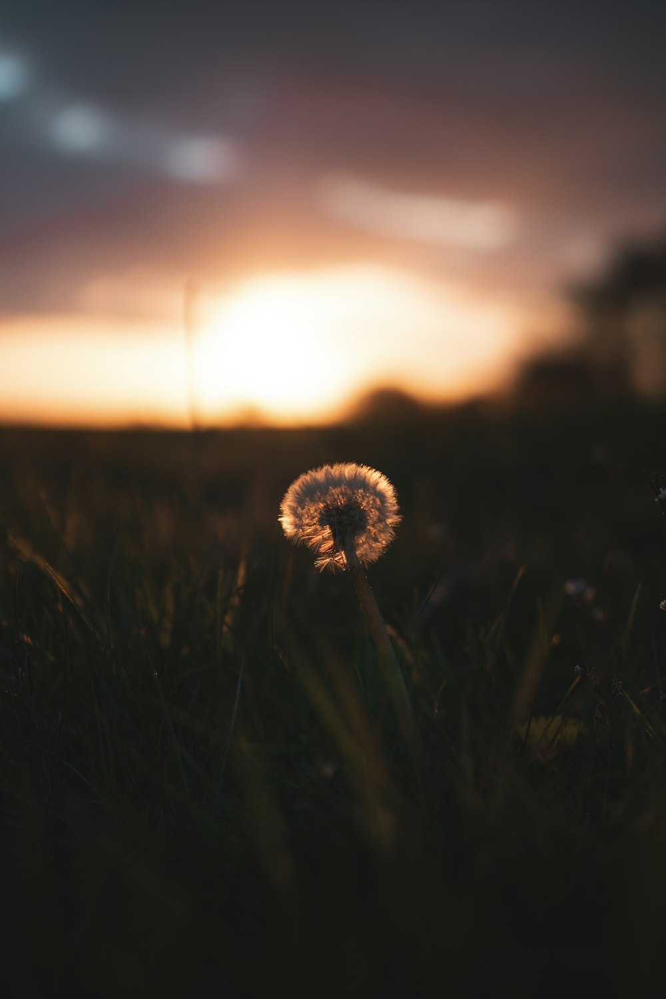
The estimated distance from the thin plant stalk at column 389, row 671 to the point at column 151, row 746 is 0.13 m.
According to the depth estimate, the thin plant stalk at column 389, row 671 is 0.30 m from the camera.
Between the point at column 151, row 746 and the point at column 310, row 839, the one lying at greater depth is the point at column 151, row 746.
